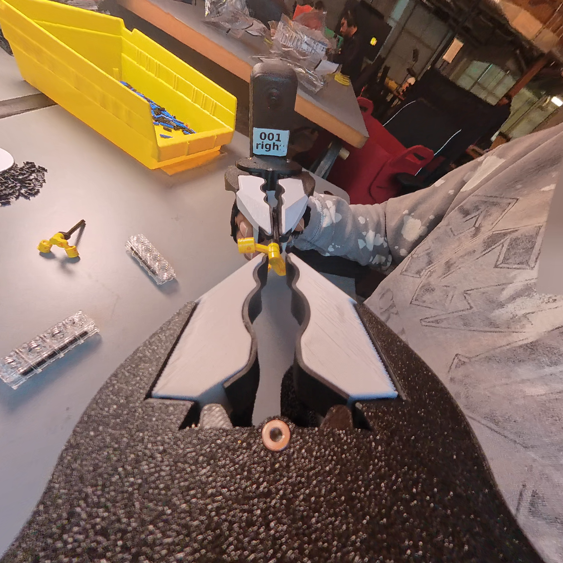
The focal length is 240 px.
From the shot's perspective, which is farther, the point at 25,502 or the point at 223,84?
the point at 223,84

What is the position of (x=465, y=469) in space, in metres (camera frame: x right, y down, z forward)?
(0.038, 0.039, 0.051)

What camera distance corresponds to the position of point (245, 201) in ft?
0.65

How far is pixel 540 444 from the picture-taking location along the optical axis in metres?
0.15

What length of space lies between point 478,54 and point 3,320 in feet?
24.39

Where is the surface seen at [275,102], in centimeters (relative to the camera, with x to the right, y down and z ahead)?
(-0.6, -17.5, 23.8)

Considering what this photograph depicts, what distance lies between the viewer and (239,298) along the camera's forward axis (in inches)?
3.87

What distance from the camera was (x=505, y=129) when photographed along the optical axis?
502.8cm

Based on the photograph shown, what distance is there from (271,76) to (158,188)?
0.25 meters

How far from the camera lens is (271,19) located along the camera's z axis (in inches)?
46.46

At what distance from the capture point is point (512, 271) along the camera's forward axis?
0.677ft

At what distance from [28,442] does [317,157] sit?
2.662ft

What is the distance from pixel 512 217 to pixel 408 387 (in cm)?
26.6

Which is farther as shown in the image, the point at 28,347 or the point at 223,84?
the point at 223,84

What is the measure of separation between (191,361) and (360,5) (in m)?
6.05

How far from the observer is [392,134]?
1250 millimetres

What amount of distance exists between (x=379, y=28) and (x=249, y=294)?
19.955 feet

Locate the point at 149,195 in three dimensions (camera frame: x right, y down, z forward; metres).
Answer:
(-0.199, -0.128, 0.361)

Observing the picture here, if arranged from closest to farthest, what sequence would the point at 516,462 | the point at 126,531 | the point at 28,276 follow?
the point at 126,531 < the point at 516,462 < the point at 28,276

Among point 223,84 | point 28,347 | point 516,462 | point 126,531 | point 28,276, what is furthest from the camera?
point 223,84

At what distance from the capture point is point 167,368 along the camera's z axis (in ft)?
0.23

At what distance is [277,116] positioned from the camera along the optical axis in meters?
0.25

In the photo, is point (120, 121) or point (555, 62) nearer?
point (120, 121)
